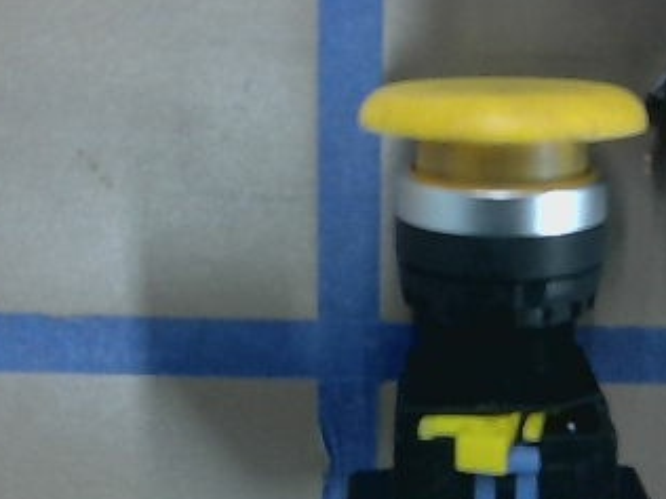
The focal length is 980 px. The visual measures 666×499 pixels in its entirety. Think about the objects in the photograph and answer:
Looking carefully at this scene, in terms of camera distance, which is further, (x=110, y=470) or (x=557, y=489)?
(x=110, y=470)

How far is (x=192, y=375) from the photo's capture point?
163mm

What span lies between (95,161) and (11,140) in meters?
0.013

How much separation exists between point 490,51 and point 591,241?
37mm

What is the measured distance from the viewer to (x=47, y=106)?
0.154m

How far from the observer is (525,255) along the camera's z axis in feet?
0.416

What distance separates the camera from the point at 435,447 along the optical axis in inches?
5.11

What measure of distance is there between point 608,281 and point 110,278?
0.080 metres

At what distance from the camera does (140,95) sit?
6.01 inches

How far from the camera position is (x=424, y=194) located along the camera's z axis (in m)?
0.130

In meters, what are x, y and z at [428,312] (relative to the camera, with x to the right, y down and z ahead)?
(0.013, 0.009, 0.136)

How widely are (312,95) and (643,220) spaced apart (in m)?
0.057

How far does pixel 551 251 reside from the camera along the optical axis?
0.127 meters

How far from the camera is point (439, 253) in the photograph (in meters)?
0.131

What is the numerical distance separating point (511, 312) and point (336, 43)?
51 mm

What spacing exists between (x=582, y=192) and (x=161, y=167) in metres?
0.066

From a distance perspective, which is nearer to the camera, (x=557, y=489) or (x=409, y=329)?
(x=557, y=489)

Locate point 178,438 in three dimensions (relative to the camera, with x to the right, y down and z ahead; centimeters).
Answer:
(-2.5, 3.1, 16.5)

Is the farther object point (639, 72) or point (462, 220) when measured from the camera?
point (639, 72)

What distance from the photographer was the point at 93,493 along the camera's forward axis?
0.168 meters

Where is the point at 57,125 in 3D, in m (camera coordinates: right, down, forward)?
(-0.042, -0.019, 0.154)
